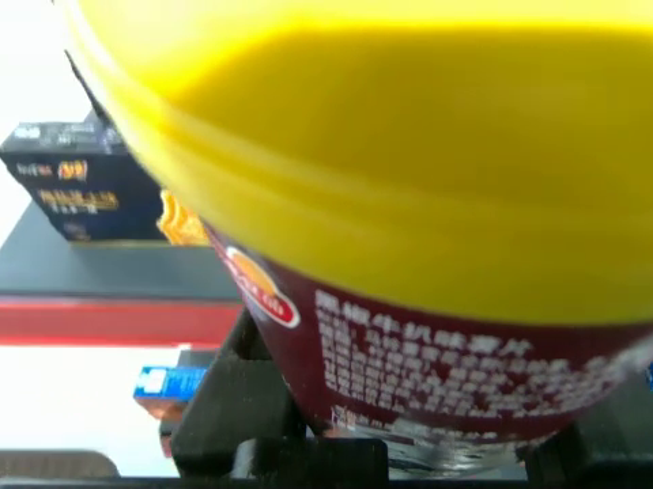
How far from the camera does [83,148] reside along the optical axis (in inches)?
12.59

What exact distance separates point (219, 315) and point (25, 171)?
0.172 metres

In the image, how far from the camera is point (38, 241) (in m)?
0.397

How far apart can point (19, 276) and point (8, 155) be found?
104 millimetres

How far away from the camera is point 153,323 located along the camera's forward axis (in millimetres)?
371

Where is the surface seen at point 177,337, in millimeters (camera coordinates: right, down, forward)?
(-122, 77, 377)

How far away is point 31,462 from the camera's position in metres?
0.347

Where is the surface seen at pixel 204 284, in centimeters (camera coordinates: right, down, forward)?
(-9.8, 3.3, 37.1)

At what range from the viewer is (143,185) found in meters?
0.341

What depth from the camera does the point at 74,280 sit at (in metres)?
0.374

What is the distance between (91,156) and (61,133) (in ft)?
0.104

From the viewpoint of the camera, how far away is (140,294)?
1.199 ft

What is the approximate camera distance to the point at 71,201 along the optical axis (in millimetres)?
356

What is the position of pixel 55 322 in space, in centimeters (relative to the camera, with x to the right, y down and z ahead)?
(-21.6, 6.3, 37.3)

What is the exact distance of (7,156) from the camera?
328mm
